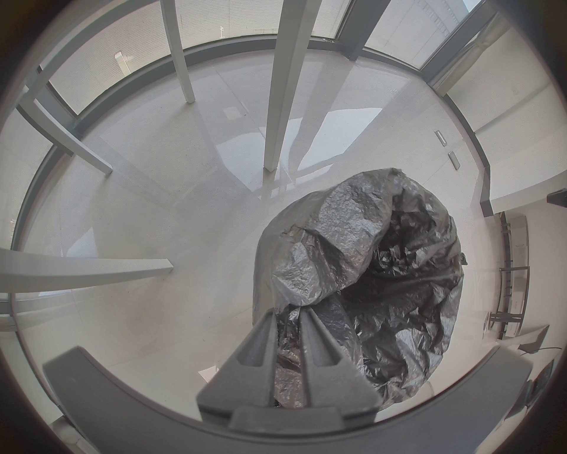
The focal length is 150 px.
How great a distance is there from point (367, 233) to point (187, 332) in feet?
1.295

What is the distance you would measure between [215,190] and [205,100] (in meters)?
0.338

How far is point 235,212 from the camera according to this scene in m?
0.331

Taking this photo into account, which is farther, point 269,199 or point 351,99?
point 351,99

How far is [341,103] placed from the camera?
1.488 ft

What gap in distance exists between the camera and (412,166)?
466mm

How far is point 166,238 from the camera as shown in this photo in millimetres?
295

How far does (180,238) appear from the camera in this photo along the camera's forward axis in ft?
0.988

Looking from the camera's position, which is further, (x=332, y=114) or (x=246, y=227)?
(x=332, y=114)

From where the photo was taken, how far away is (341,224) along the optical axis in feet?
0.293

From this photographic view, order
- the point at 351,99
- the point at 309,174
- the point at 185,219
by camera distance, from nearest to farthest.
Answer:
the point at 185,219 → the point at 309,174 → the point at 351,99

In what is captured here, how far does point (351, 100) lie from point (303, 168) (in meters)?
0.429

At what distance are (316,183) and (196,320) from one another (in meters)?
0.429

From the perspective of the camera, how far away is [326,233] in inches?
3.37

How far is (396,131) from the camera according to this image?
0.489m

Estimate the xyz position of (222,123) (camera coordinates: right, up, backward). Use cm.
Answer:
(-17.3, 29.5, -36.2)

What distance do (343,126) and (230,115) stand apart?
0.357m

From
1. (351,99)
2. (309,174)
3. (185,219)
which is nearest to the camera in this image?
(185,219)

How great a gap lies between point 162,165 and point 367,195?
1.494 ft

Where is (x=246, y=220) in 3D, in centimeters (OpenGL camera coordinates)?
(-8.2, 1.5, -33.2)

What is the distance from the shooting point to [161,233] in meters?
0.295

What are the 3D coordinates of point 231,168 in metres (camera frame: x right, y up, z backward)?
(-0.127, 0.145, -0.346)

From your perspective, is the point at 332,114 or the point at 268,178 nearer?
the point at 268,178
